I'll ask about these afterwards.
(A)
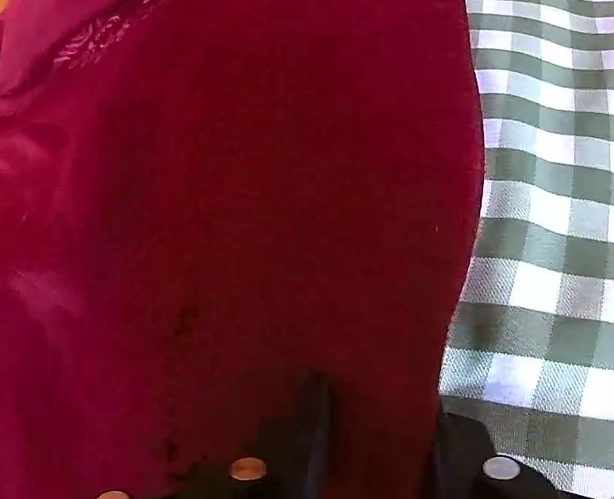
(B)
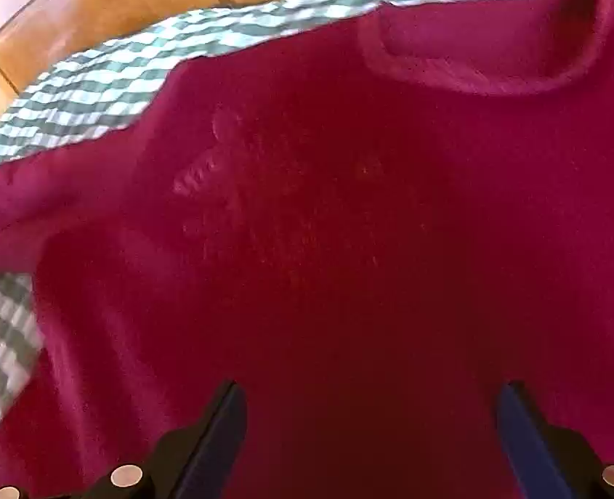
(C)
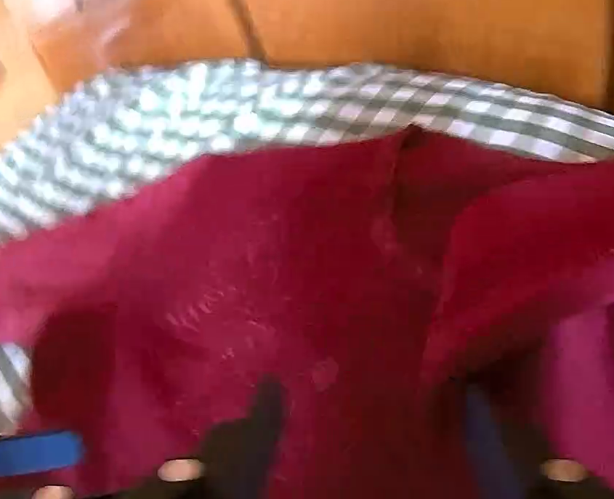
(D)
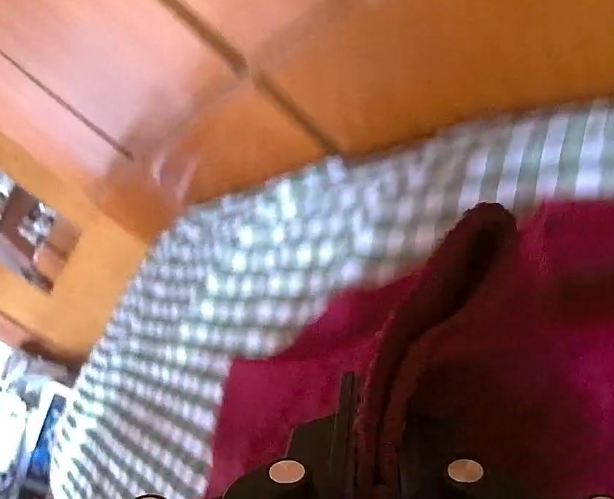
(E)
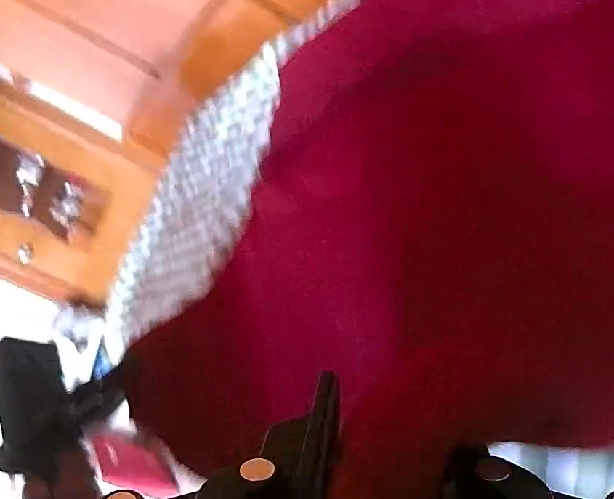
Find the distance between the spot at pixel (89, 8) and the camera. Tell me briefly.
76.3 cm, roughly.
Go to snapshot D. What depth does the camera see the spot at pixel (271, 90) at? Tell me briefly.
Somewhere near 45.1 cm.
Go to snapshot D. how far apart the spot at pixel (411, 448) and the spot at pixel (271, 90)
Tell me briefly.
roughly 42.7 cm
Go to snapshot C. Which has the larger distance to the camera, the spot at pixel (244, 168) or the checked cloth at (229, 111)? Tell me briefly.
The checked cloth at (229, 111) is the more distant one.
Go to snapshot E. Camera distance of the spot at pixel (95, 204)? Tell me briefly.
It's about 240.1 cm away.
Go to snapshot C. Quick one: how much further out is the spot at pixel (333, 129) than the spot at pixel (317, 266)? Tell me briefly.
It's 10.7 cm deeper.
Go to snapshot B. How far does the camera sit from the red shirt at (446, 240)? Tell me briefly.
Roughly 13.9 cm from the viewpoint.
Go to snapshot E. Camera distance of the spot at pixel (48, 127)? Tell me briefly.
It's roughly 220.3 cm from the lens.
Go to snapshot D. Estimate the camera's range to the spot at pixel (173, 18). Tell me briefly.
It's roughly 39.8 cm from the lens.
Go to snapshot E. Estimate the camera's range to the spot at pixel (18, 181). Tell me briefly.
The camera is 219.0 cm from the spot at pixel (18, 181).
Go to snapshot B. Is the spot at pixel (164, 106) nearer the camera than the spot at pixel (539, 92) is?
No.
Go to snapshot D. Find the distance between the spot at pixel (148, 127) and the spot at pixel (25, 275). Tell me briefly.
They're about 191.7 cm apart.
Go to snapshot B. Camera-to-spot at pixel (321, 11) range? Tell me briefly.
Roughly 32.9 cm.
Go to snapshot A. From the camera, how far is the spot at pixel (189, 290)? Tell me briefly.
Maybe 13.1 cm.
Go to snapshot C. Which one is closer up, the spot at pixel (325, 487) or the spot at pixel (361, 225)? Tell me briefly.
The spot at pixel (325, 487), I think.
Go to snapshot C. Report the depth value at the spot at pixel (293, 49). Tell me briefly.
The depth is 47.0 cm.
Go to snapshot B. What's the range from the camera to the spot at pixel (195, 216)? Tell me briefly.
Roughly 19.3 cm from the viewpoint.
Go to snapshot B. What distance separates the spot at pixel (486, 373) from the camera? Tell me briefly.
Somewhere near 11.0 cm.
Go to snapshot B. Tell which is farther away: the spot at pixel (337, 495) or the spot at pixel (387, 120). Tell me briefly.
Looks like the spot at pixel (387, 120).
